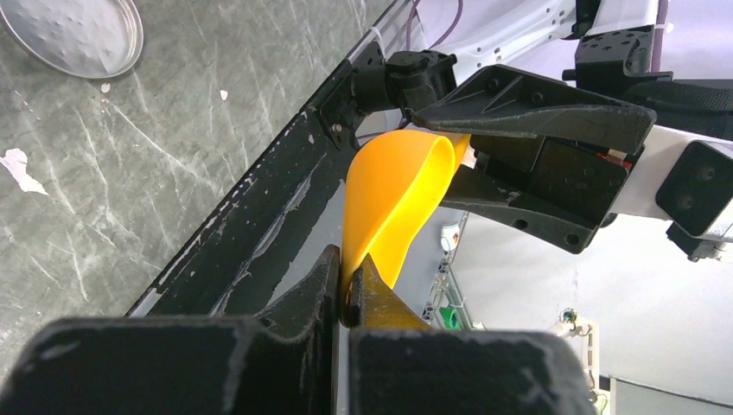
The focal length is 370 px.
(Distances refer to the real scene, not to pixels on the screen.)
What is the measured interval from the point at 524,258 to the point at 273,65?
125.9cm

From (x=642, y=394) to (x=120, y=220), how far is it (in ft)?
6.44

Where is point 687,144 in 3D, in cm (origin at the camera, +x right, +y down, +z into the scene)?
(17.4, -3.5, 19.9)

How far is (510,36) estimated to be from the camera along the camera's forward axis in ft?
1.55

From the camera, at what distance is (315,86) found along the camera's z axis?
0.48 m

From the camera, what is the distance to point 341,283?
102mm

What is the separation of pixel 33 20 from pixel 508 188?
1.099 feet

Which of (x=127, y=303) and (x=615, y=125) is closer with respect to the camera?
(x=615, y=125)

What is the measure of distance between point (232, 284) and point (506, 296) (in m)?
1.40

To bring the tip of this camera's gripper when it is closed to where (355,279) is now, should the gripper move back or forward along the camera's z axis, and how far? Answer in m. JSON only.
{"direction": "back", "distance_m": 0.043}

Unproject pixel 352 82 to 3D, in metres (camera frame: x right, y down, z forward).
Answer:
(-0.019, -0.181, 0.530)

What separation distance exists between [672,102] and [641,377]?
165.6 cm

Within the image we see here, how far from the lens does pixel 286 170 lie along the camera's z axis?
44.1 centimetres

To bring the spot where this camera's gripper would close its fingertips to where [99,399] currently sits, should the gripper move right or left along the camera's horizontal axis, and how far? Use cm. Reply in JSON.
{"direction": "left", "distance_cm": 1.6}

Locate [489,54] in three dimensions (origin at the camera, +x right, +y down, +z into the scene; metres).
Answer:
(0.158, -0.198, 0.472)

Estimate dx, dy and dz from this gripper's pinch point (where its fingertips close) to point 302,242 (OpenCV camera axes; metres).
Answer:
(-0.072, 0.023, 0.312)

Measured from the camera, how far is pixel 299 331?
69mm

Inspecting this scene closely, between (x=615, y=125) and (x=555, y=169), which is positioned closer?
(x=615, y=125)

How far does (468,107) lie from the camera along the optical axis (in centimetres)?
21.1

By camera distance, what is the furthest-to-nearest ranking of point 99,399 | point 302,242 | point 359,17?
1. point 359,17
2. point 302,242
3. point 99,399

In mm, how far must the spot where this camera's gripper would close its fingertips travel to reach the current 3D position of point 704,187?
185

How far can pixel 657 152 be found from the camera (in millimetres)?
205

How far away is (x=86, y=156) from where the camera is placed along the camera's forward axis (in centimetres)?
27.2

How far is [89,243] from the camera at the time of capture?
0.903 feet

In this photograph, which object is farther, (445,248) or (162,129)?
(445,248)

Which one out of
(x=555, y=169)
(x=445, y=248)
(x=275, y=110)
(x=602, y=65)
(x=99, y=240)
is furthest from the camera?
(x=445, y=248)

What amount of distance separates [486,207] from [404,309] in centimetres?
16.4
